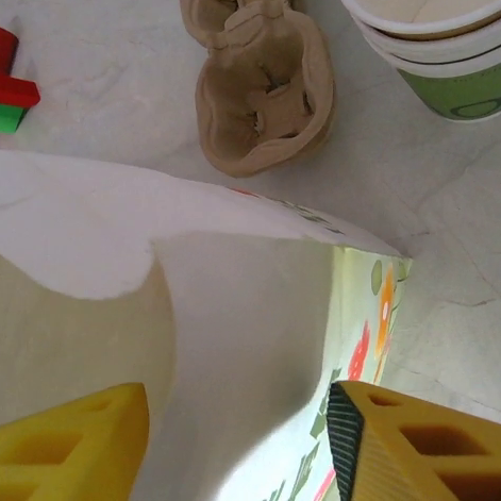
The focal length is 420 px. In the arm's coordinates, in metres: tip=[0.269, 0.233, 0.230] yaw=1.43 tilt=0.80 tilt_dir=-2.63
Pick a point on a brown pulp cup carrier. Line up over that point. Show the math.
Brown pulp cup carrier: pixel (264, 97)
Where the gripper would land: (414, 340)
Gap right in the image ≈ -0.096 m
Gap up in the image ≈ 0.189 m
Image right, in the arm's axes = (cos(yaw), sin(yaw)) = (cos(1.43), sin(1.43)) = (0.140, 0.990)
Image up, in the arm's axes = (-sin(yaw), cos(yaw)) = (-0.990, 0.140)
Move = gap right * image right + gap up * image up = -0.096 * (0.140, 0.990) + 0.189 * (-0.990, 0.140) = (-0.201, -0.069) m
New position = tip + move = (0.269, 0.233) + (-0.201, -0.069) = (0.068, 0.164) m
Distance to move = sqrt((-0.201)^2 + (-0.069)^2) = 0.213 m
Lined up before moving (within 0.02 m)? 0.213 >= 0.02, so no
